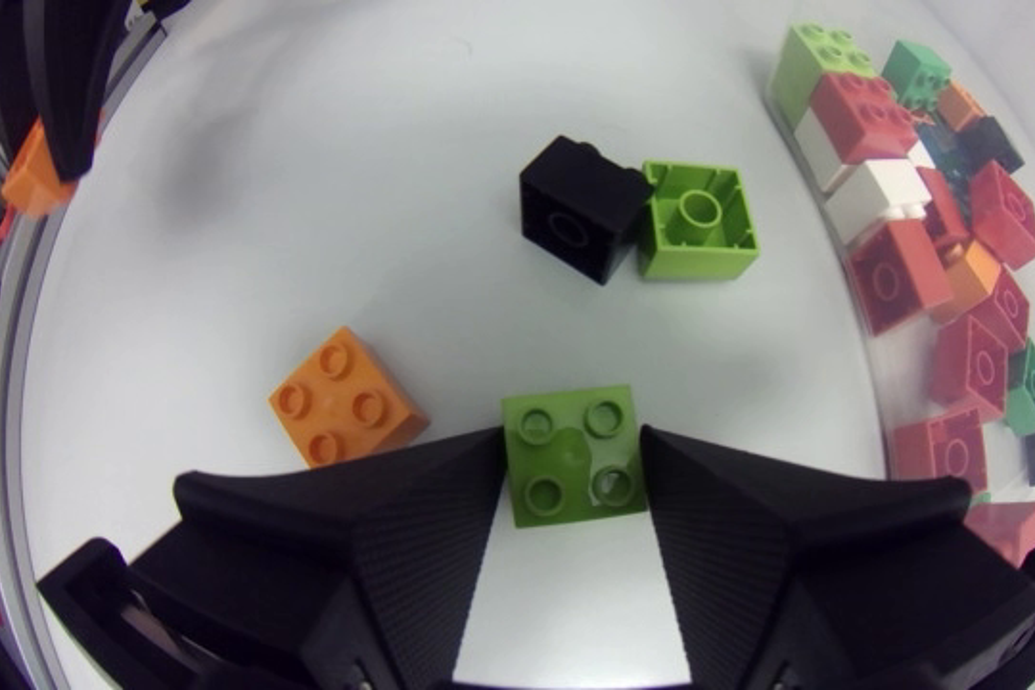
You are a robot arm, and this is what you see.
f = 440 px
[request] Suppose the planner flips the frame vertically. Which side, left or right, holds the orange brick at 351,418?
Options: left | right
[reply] left
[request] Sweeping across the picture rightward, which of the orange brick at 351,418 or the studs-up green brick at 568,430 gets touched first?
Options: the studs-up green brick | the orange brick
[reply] the orange brick
